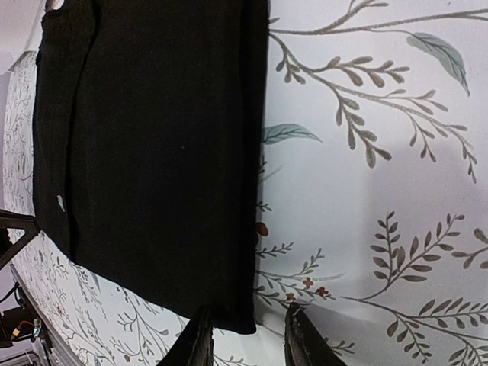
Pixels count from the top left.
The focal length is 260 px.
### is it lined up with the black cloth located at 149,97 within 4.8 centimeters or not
no

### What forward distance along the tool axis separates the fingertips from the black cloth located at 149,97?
roughly 5.1 centimeters

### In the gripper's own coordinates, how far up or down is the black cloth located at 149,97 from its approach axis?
up: 7.6 centimeters

